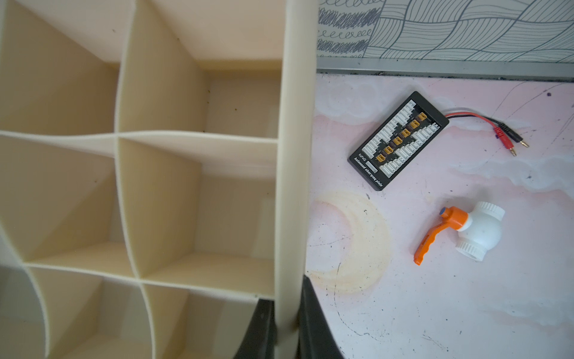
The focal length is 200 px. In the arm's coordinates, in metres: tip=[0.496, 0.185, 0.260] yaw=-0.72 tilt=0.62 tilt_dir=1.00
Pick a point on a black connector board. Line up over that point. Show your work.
Black connector board: pixel (415, 122)
Going straight down, the gripper lands at: (285, 291)
Error right in the image ≈ 0.177 m
Error up in the image ≈ 0.158 m
Image right, in the arm's axes = (cos(yaw), sin(yaw)) = (cos(-0.72), sin(-0.72)) = (0.752, -0.659)
Image up, in the arm's axes = (-sin(yaw), cos(yaw)) = (0.659, 0.752)
Move = error right * image right + error up * image up = 0.177 * (0.752, -0.659) + 0.158 * (0.659, 0.752) = (0.237, 0.002) m
Goal = tip + move = (0.496, 0.185) + (0.237, 0.002) = (0.733, 0.187) m
Distance to move = sqrt(0.237^2 + 0.002^2) = 0.237 m
Lined up already (within 0.02 m)? 0.237 >= 0.02, so no
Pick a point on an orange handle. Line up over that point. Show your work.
Orange handle: pixel (455, 217)
Going straight down, the gripper lands at: (285, 291)
Error right in the image ≈ 0.219 m
Error up in the image ≈ 0.026 m
Image right, in the arm's axes = (cos(yaw), sin(yaw)) = (cos(-0.72), sin(-0.72)) = (0.752, -0.659)
Image up, in the arm's axes = (-sin(yaw), cos(yaw)) = (0.659, 0.752)
Move = error right * image right + error up * image up = 0.219 * (0.752, -0.659) + 0.026 * (0.659, 0.752) = (0.182, -0.125) m
Goal = tip + move = (0.496, 0.185) + (0.182, -0.125) = (0.678, 0.060) m
Distance to move = sqrt(0.182^2 + (-0.125)^2) = 0.221 m
Lined up already (within 0.02 m)? 0.221 >= 0.02, so no
